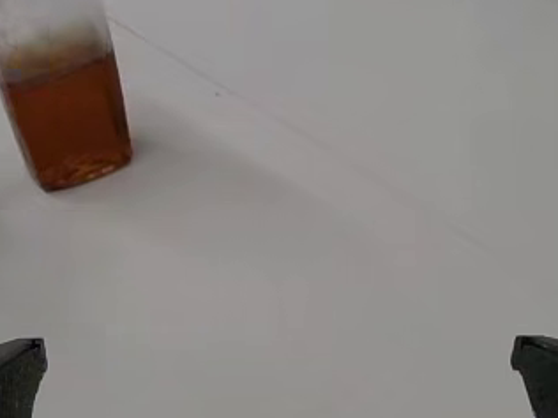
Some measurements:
The physical width of the drink at (67,113) comes out to 0.05 metres.
The distance from the camera to the drink at (67,113) is 0.33 metres.
